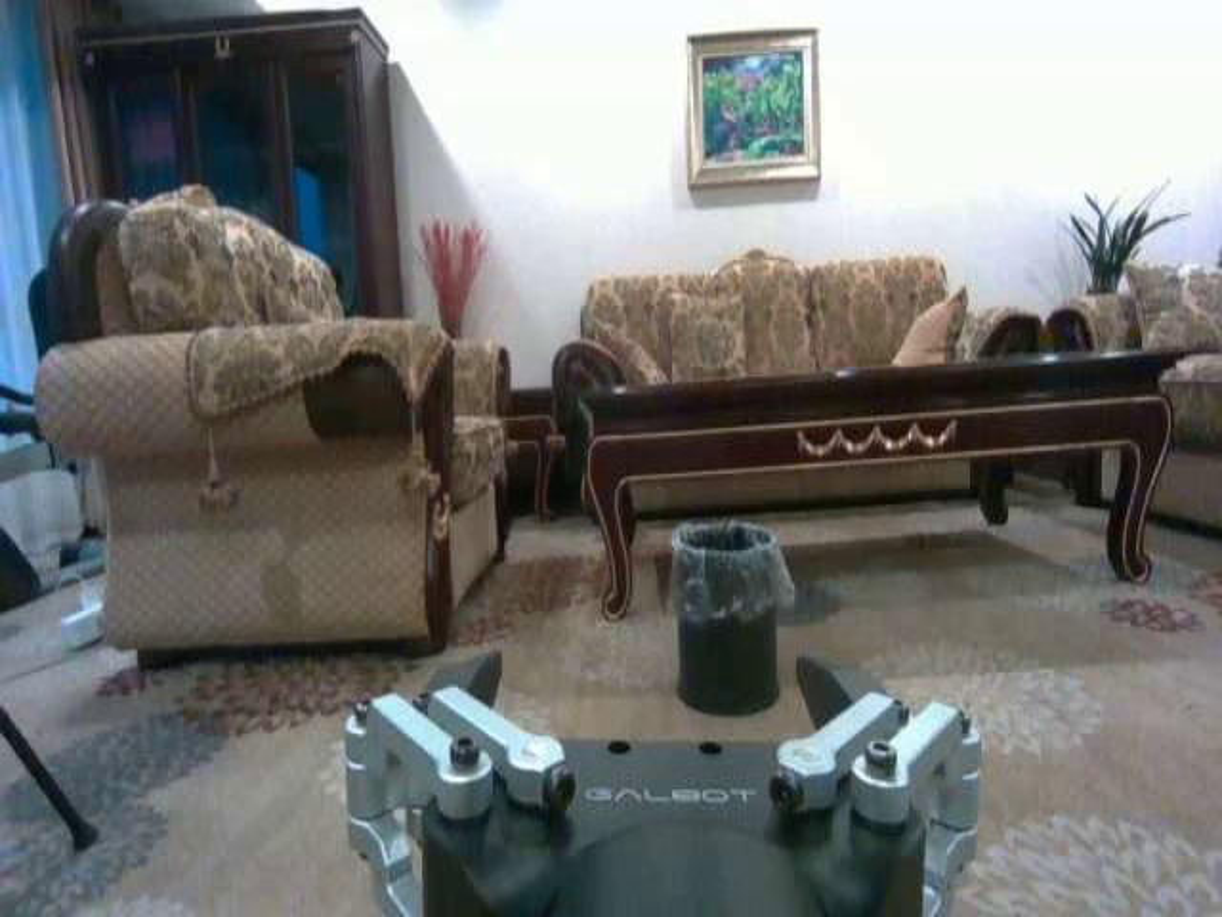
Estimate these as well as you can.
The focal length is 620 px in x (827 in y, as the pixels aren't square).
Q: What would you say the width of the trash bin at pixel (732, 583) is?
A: 20.0 centimetres
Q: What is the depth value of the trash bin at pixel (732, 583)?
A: 123.7 centimetres
